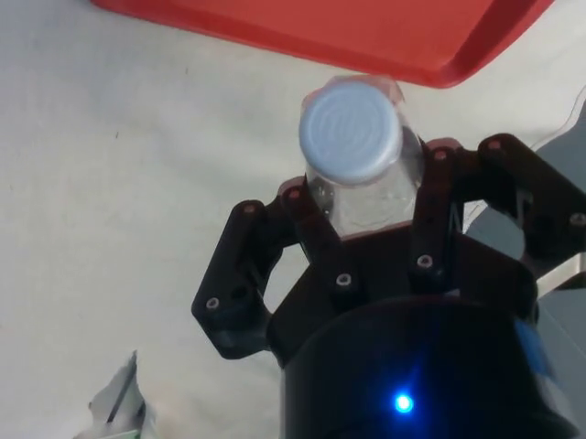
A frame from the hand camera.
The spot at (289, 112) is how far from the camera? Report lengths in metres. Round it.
0.46 metres

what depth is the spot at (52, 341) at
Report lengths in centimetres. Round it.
54 centimetres

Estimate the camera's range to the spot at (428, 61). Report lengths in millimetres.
494 millimetres

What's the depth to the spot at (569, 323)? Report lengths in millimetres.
1306 millimetres

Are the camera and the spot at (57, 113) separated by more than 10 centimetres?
Yes

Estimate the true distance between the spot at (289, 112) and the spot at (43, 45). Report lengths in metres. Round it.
0.19 metres

